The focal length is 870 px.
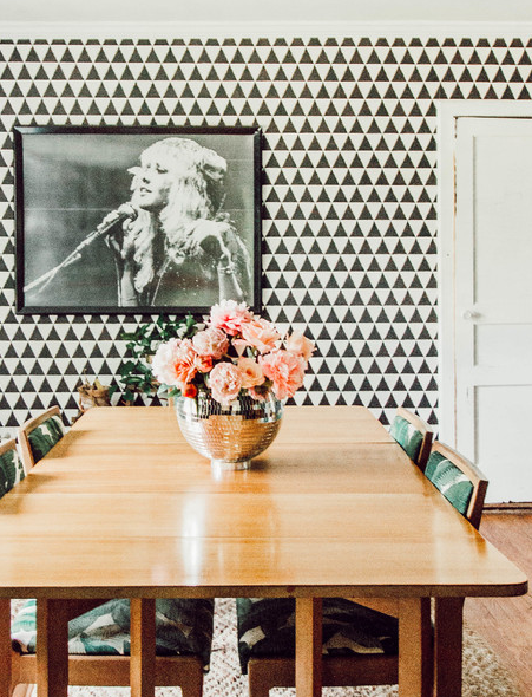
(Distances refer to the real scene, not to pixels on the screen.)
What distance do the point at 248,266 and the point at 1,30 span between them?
1.75 metres

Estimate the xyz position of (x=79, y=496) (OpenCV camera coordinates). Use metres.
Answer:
(-0.41, 0.33, 1.89)

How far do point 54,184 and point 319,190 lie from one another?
54.4 inches

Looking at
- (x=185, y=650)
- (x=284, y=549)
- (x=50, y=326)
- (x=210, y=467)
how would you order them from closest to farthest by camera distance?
1. (x=284, y=549)
2. (x=185, y=650)
3. (x=210, y=467)
4. (x=50, y=326)

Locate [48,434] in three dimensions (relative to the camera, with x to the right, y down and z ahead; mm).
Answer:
(-636, 251, 2498)

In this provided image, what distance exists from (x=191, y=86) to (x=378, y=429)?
8.27 feet

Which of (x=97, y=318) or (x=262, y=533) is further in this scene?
(x=97, y=318)

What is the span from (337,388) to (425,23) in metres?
1.92

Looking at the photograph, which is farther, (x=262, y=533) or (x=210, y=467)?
(x=210, y=467)

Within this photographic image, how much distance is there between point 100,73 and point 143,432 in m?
2.55

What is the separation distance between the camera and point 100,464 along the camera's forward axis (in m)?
2.22

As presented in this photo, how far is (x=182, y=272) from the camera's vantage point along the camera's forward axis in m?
4.55

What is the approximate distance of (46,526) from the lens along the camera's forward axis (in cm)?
166

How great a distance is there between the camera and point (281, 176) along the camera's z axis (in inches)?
181

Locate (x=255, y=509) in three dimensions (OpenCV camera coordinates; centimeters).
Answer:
(-2, 34, 181)

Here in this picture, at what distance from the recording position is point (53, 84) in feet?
14.8

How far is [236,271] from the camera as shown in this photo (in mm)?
4568

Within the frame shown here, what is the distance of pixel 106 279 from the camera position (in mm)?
4524

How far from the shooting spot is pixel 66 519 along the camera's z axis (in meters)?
1.71

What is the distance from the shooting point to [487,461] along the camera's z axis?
186 inches

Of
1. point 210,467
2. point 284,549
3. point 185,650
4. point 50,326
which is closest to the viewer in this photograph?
point 284,549

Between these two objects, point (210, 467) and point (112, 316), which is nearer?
point (210, 467)

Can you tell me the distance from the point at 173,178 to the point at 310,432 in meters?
2.25
